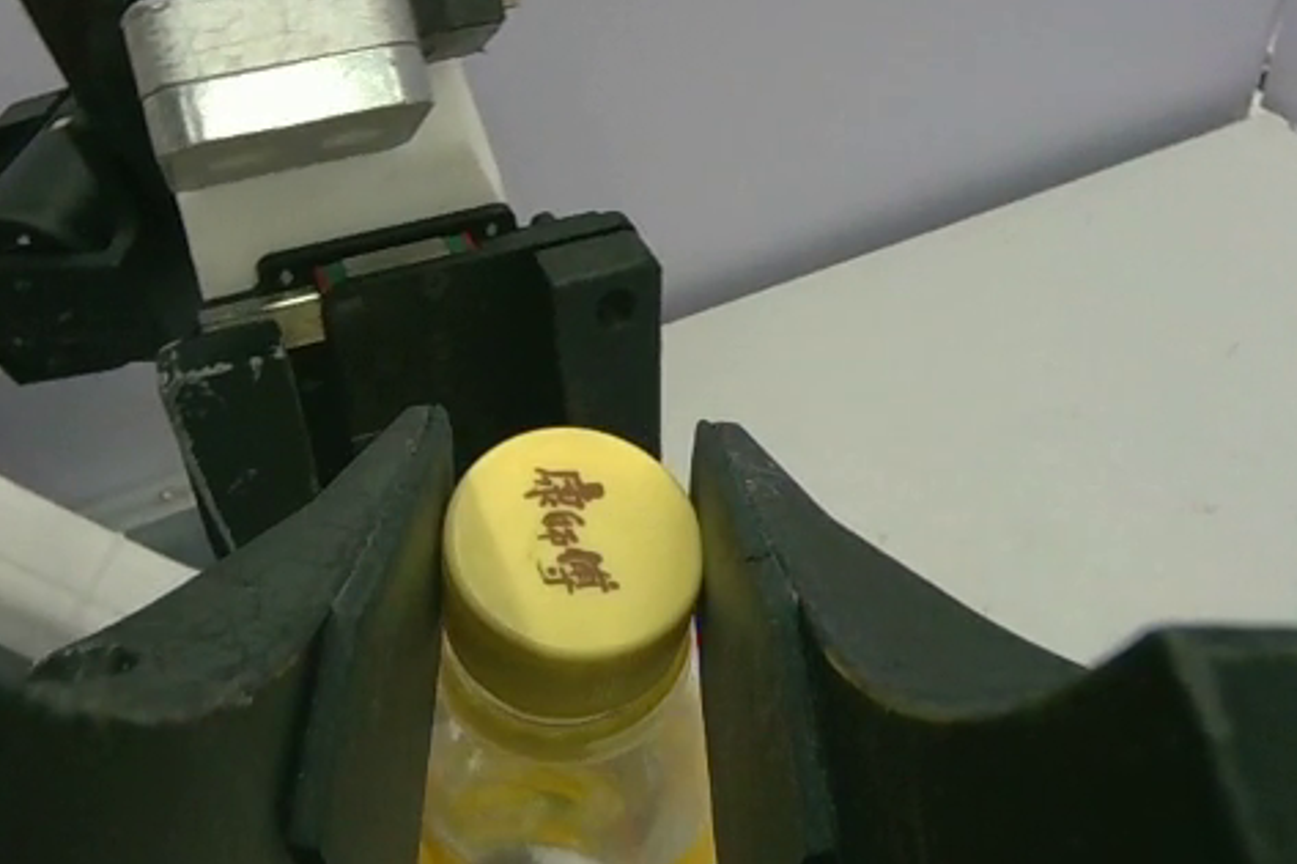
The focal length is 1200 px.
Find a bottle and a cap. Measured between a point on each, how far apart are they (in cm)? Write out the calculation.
Bottle: pixel (566, 848), depth ≈ 13.6 cm
Cap: pixel (566, 528), depth ≈ 12.9 cm
Difference in the image plane ≈ 3.8 cm
Depth difference = 13.6 - 12.9 = 0.7 cm
Straight-line distance = sqrt(difference in the image plane^2 + depth difference^2) = sqrt(3.8^2 + 0.7^2) = 3.9 cm
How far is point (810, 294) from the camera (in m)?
0.85
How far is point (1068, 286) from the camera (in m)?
0.82
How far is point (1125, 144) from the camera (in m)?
0.91
